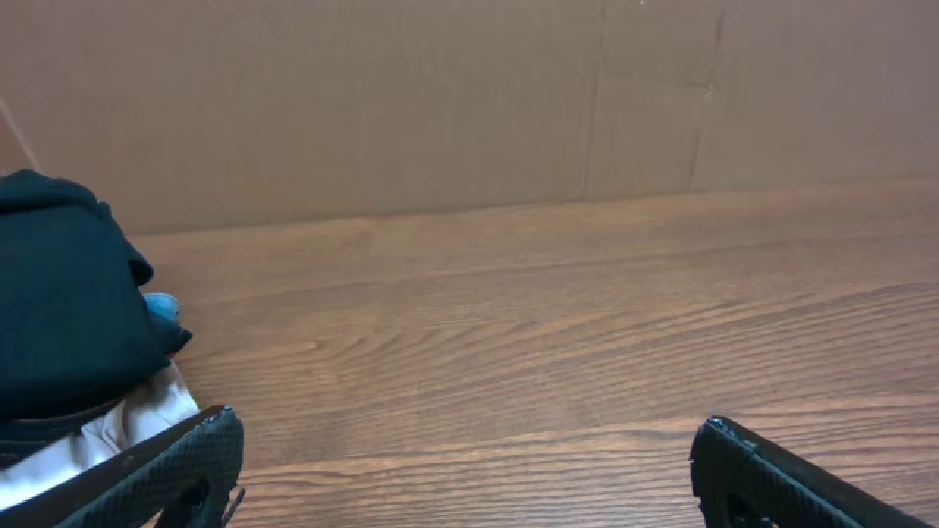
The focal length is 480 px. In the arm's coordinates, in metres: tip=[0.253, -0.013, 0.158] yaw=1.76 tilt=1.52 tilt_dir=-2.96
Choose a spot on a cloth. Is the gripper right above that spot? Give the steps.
Cloth: at (157, 405)
Where the gripper would land: below the picture
Error right in the picture ~ -0.196 m
Error up in the picture ~ 0.143 m
Picture right, in the arm's axes = (cos(yaw), sin(yaw)) = (cos(1.76), sin(1.76)) = (-0.188, 0.982)
Picture up, in the arm's axes = (-sin(yaw), cos(yaw)) = (-0.982, -0.188)
Move = error right * picture right + error up * picture up = -0.196 * (-0.188, 0.982) + 0.143 * (-0.982, -0.188) = (-0.104, -0.219) m
Target = tip + move = (0.253, -0.013) + (-0.104, -0.219) = (0.149, -0.232) m
Length of the move = sqrt((-0.104)**2 + (-0.219)**2) = 0.242 m
Lined up (within 0.02 m)? 0.242 >= 0.02, so no
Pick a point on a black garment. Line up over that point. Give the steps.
Black garment: at (82, 343)
Where the gripper would land: below the picture
Error right in the picture ~ -0.190 m
Error up in the picture ~ 0.114 m
Picture right, in the arm's axes = (cos(yaw), sin(yaw)) = (cos(1.76), sin(1.76)) = (-0.188, 0.982)
Picture up, in the arm's axes = (-sin(yaw), cos(yaw)) = (-0.982, -0.188)
Move = error right * picture right + error up * picture up = -0.190 * (-0.188, 0.982) + 0.114 * (-0.982, -0.188) = (-0.076, -0.208) m
Target = tip + move = (0.253, -0.013) + (-0.076, -0.208) = (0.177, -0.221) m
Length of the move = sqrt((-0.076)**2 + (-0.208)**2) = 0.221 m
Lined up already (within 0.02 m)? 0.221 >= 0.02, so no
